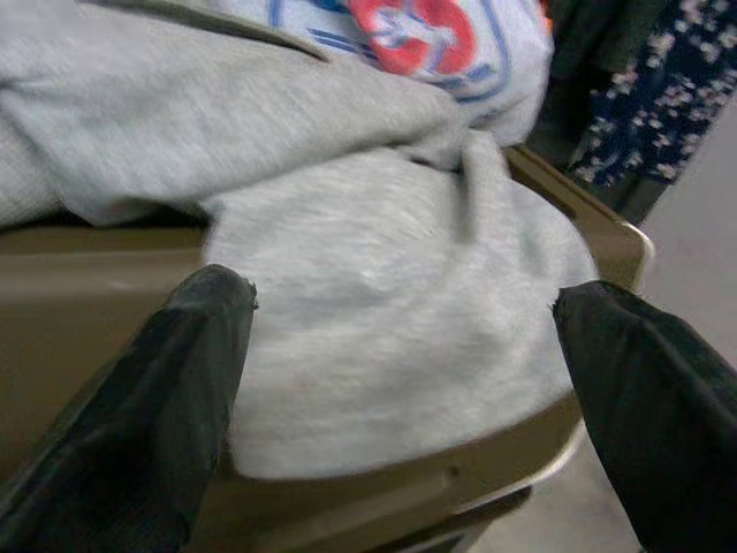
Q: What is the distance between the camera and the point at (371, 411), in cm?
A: 17 cm
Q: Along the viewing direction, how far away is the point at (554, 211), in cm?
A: 27 cm
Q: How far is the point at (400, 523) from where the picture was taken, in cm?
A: 30 cm
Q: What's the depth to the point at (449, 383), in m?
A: 0.18 m
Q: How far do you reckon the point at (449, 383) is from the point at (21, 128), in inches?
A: 7 in
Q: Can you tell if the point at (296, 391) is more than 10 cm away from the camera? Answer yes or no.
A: yes
